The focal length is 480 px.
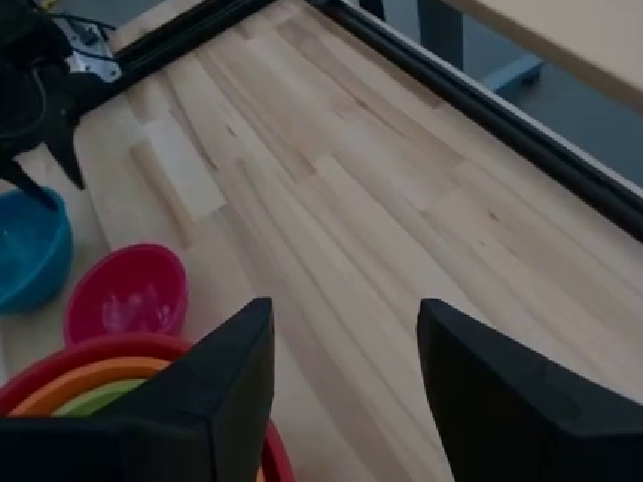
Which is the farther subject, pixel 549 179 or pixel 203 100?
pixel 203 100

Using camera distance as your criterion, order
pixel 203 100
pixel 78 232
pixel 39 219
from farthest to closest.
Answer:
pixel 203 100, pixel 78 232, pixel 39 219

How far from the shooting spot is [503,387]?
2.78 inches

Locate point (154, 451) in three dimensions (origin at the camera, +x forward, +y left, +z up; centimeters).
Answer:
(4.2, 1.5, -1.9)

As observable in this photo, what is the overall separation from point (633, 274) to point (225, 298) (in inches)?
13.11

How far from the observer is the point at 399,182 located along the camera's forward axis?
1.556 feet

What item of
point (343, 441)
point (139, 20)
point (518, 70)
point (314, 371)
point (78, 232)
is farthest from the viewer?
point (518, 70)

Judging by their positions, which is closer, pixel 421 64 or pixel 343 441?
pixel 343 441

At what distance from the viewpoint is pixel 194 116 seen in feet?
2.011

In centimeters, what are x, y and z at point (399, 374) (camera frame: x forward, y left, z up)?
(37.1, -5.9, -10.1)

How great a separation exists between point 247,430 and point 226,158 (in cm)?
50.1

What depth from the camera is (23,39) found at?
398 millimetres

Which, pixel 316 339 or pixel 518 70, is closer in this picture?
pixel 316 339

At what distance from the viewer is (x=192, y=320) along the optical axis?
44.0cm

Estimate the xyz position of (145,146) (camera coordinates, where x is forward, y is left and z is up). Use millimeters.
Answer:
(605, 226, 121)

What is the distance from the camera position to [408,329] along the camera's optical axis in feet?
1.275

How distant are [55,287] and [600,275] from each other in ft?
1.634

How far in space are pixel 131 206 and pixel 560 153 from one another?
446 millimetres

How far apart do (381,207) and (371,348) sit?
140mm

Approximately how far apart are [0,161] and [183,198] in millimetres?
179

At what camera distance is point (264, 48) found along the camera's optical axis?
2.165ft

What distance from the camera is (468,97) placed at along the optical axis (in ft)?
1.637

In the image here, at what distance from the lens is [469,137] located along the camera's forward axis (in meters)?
0.484
